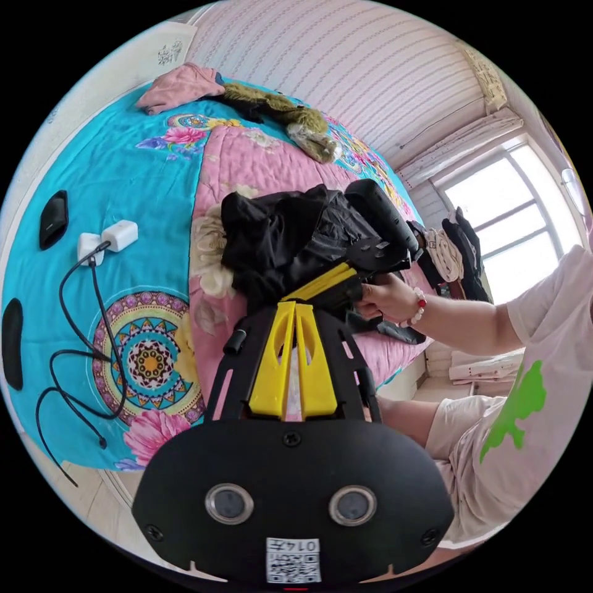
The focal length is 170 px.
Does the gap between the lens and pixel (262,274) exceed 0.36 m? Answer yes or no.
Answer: no
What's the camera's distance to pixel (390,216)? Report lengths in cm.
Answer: Looks like 16.0 cm.
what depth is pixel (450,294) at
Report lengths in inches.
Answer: 31.4 in from the camera.
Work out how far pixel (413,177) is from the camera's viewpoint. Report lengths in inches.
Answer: Roughly 56.5 in from the viewpoint.
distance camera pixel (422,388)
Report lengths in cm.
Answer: Around 145.4 cm.
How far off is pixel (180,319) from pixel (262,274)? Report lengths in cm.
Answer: It's about 12.6 cm.
